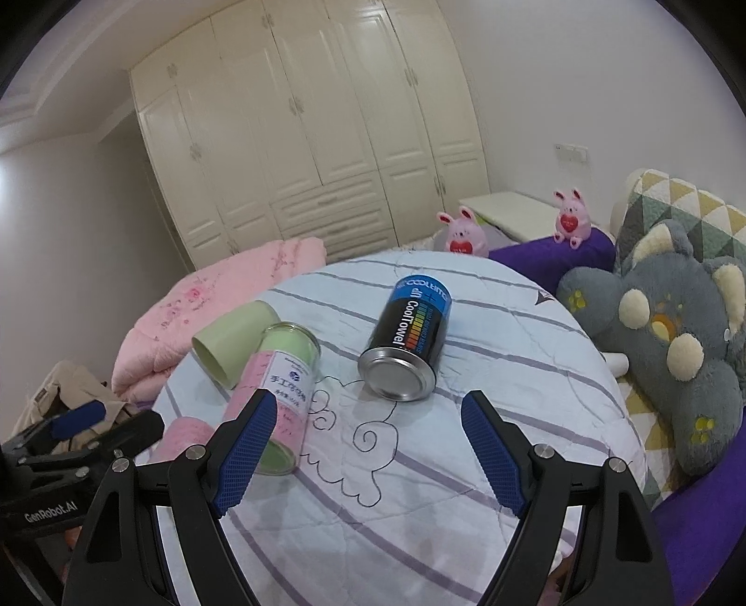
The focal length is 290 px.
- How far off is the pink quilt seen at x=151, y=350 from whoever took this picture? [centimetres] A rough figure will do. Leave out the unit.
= 82
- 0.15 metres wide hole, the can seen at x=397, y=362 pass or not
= Yes
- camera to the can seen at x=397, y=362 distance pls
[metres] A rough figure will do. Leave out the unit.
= 0.21
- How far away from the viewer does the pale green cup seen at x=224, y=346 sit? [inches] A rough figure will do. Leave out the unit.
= 11
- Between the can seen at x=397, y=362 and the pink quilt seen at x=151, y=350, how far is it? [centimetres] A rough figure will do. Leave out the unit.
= 101
